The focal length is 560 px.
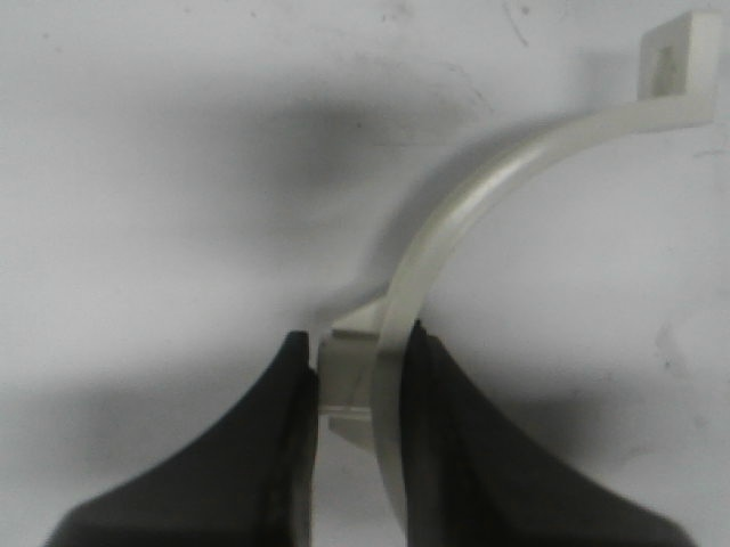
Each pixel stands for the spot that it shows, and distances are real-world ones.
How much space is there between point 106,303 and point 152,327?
0.038ft

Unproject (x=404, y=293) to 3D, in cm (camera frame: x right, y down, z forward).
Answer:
(0.8, 1.0, 12.0)

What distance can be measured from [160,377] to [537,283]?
9.8 cm

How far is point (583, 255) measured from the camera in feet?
0.490

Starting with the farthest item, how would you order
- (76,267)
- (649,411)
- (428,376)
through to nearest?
(649,411), (76,267), (428,376)

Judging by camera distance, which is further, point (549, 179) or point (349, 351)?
point (549, 179)

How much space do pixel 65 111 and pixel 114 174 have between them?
17mm

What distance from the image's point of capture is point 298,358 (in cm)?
11.0

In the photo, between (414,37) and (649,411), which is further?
(649,411)

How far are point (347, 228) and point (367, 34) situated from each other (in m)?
0.047

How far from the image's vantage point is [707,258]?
15.5cm

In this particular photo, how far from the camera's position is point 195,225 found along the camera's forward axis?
0.435 ft

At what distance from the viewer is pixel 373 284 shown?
0.460 ft

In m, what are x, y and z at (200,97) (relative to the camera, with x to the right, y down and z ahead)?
(-0.038, -0.035, 0.130)

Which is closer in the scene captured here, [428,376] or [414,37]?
[428,376]

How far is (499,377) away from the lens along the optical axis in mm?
149

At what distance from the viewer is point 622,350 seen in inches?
6.07

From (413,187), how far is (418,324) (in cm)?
3.4

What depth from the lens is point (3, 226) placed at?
0.414 ft

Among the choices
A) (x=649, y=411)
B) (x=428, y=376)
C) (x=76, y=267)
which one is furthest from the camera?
(x=649, y=411)

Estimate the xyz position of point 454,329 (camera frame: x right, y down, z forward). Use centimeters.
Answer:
(2.3, 2.1, 14.5)

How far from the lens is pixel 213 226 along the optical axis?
0.437 ft

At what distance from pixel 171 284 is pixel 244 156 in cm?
3.5
